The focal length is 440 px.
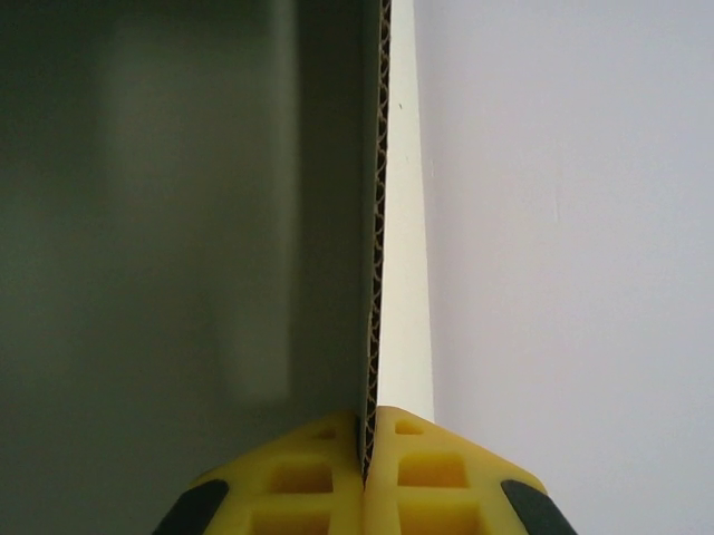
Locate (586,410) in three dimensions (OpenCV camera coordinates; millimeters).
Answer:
(215, 136, 409)

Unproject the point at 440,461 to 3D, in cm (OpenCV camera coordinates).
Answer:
(1.3, 3.2, 7.1)

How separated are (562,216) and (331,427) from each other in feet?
1.257

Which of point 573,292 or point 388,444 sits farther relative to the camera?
point 573,292

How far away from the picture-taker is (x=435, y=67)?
1.400 ft

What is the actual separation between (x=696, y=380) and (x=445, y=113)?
33.1 cm

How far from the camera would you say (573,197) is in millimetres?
397

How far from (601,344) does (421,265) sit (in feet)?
0.596

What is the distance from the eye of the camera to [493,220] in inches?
16.88

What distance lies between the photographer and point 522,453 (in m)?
0.438

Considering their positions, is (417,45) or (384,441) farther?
(417,45)

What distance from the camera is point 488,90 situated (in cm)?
41.3

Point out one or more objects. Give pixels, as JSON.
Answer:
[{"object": "box wall", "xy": [379, 223]}]

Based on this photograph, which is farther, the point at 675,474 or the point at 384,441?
the point at 675,474

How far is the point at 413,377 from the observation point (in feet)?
1.309

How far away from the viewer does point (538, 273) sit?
41.7 cm

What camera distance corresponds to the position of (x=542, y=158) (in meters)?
0.404

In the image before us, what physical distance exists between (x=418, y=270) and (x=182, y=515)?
14.88 inches
